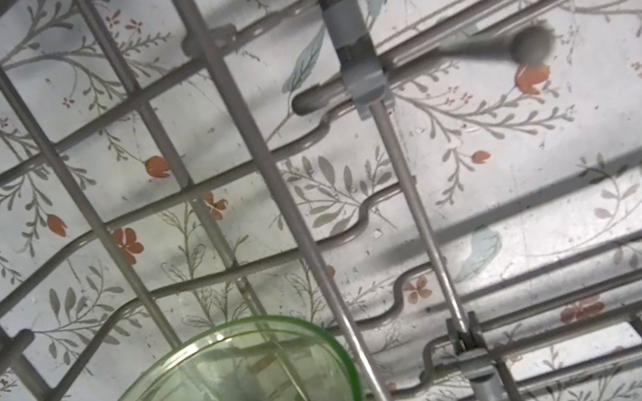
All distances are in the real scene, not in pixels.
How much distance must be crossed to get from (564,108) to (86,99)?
0.178 metres

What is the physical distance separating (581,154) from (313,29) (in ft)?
0.348

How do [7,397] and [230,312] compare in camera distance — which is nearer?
[230,312]

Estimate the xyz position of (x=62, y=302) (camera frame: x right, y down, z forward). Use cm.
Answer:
(-12.3, 4.6, 21.6)

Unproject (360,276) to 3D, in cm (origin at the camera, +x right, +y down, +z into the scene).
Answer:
(1.6, 3.1, 20.0)

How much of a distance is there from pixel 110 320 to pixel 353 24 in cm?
16.4

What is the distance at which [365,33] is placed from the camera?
5.22 inches

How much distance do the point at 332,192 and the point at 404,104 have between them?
41 millimetres

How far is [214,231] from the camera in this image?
0.646 feet

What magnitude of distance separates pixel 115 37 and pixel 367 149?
0.332ft

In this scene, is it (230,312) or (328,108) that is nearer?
(328,108)

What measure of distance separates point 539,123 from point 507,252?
49mm

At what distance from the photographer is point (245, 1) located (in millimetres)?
169

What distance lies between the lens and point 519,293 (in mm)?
198

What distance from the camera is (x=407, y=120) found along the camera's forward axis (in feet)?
0.585

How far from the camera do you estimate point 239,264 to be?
0.202m

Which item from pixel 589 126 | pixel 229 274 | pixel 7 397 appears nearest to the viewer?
pixel 589 126

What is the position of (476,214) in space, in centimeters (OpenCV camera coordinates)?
(6.1, 0.6, 18.8)

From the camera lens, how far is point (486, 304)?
7.91 inches

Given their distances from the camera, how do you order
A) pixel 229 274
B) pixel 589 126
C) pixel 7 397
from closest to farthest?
pixel 589 126
pixel 229 274
pixel 7 397

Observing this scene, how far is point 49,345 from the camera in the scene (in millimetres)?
226

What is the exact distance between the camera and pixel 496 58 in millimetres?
166
